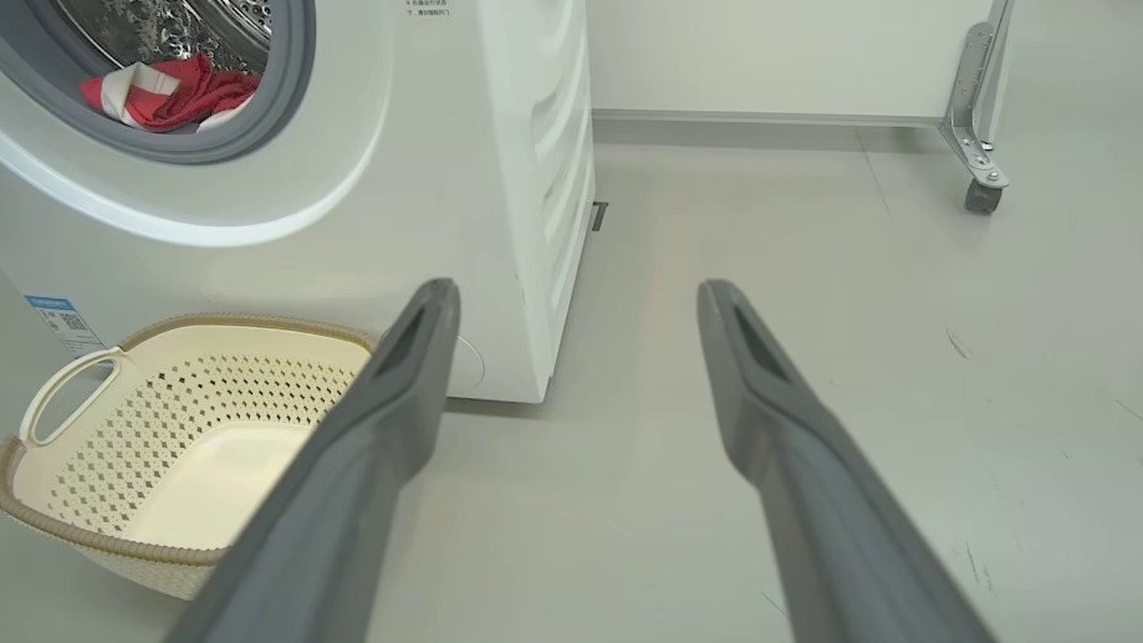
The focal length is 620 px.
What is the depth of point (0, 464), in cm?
44.9
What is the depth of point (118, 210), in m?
0.566
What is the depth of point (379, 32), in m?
0.422
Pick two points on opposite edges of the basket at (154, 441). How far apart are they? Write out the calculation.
Real size ≈ 23.7 cm
Endpoints: (76, 548), (246, 317)
Size in pixels = √((246 − 76)² + (548 − 317)²) = 287 px
